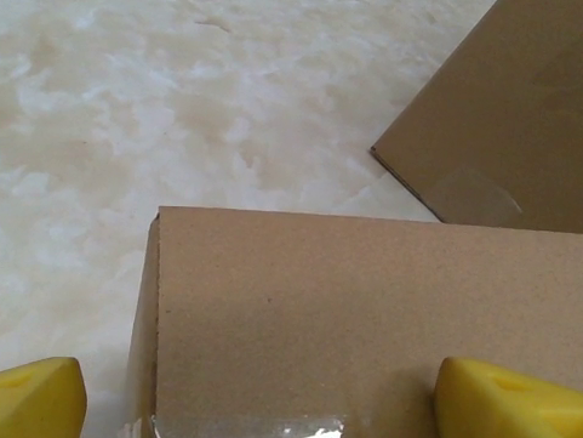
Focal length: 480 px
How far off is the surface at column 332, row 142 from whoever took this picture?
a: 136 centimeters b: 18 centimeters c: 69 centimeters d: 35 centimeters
d
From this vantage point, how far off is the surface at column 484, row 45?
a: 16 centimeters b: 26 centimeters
b
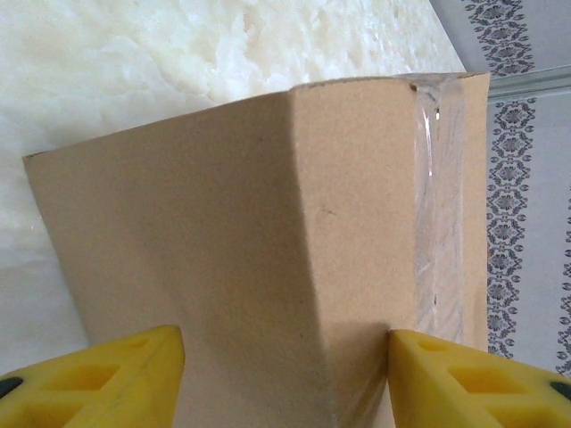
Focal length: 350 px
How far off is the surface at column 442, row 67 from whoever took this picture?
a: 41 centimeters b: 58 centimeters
b
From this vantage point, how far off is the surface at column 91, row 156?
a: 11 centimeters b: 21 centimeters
a
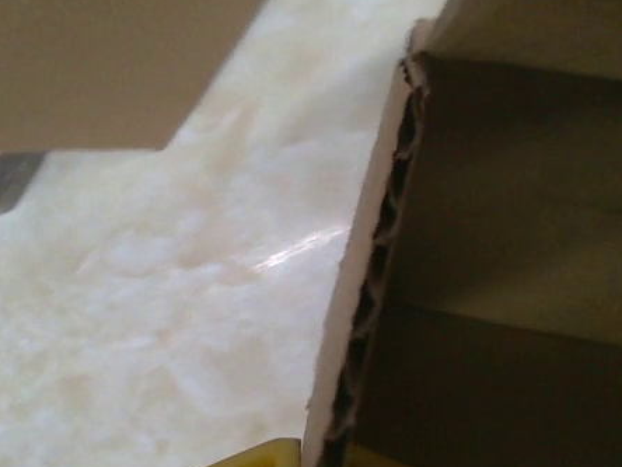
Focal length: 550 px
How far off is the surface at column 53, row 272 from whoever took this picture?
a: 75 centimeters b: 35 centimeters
b
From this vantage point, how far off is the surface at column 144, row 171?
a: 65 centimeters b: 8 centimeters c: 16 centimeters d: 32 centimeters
d
